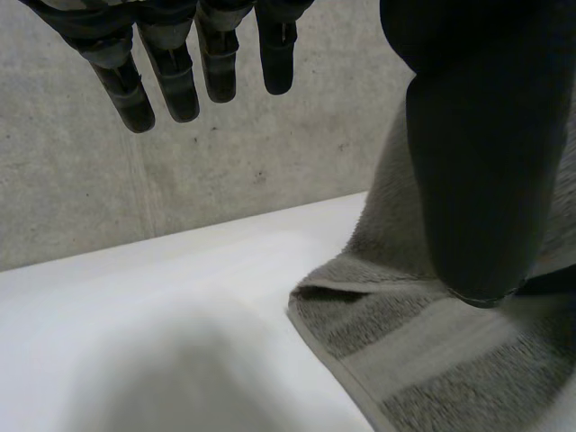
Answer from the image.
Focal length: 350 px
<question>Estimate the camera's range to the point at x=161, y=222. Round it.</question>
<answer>59 cm</answer>
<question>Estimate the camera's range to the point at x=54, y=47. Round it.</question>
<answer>49 cm</answer>
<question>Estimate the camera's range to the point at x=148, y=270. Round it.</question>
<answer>46 cm</answer>
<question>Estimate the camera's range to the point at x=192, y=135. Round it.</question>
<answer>60 cm</answer>
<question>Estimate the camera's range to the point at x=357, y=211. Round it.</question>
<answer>68 cm</answer>
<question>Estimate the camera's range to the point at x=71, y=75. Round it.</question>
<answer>50 cm</answer>
